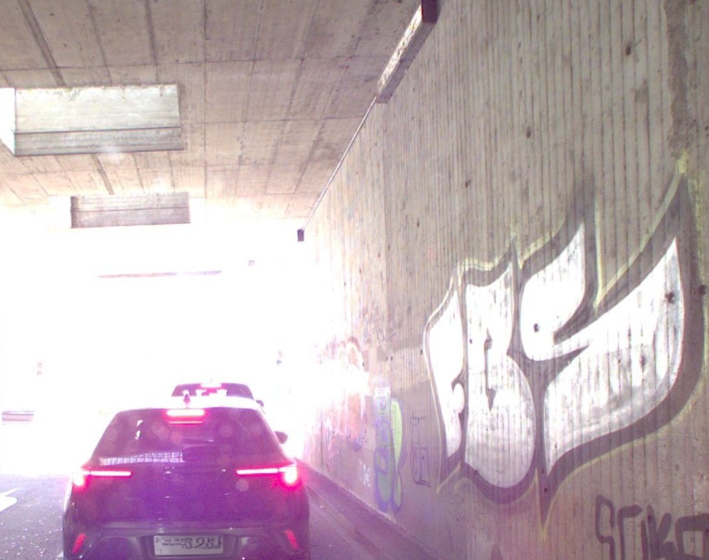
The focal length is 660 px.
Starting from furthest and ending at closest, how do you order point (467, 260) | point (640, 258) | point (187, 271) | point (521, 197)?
point (187, 271), point (467, 260), point (521, 197), point (640, 258)

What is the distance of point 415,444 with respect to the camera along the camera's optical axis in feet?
21.8

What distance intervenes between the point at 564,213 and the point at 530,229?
0.38m

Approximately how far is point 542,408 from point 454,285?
1671 mm

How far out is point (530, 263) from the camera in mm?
4598

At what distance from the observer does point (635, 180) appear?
3.63 meters

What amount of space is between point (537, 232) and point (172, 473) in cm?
277

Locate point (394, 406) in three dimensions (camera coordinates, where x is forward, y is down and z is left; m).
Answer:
(7.39, 1.40, -0.38)

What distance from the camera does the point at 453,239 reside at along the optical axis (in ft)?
19.2

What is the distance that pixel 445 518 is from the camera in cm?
577

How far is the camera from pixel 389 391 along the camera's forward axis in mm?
7535

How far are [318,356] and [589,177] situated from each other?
28.0 feet

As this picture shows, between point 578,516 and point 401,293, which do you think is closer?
point 578,516

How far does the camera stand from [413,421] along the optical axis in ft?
22.1

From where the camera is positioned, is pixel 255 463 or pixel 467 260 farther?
pixel 467 260

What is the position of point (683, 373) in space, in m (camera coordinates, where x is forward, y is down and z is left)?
(3.18, 0.43, -1.36)

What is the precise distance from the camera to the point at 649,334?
11.2 feet

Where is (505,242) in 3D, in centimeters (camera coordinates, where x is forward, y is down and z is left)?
(492, -21, -96)

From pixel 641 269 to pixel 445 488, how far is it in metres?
3.01

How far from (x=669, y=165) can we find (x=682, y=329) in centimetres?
72

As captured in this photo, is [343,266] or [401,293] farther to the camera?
[343,266]

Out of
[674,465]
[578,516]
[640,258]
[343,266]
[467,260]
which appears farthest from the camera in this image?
[343,266]

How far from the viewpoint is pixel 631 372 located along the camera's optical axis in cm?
351
